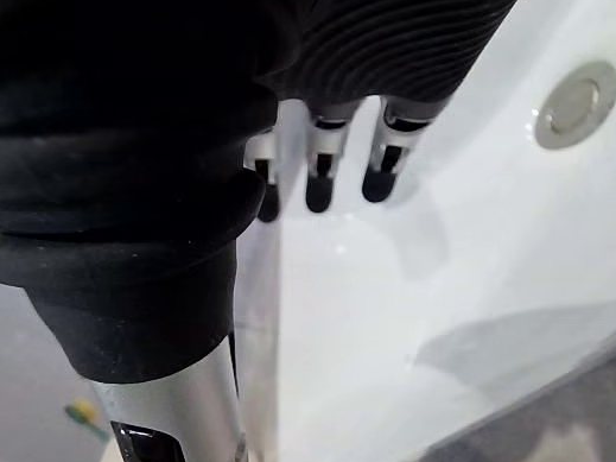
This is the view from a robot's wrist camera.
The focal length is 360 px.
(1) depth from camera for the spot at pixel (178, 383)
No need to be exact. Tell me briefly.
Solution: Its depth is about 7 cm.
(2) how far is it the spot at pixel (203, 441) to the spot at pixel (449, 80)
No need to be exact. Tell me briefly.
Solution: Somewhere around 10 cm.
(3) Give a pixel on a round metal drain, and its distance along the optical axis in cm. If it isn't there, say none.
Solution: (575, 103), 24 cm
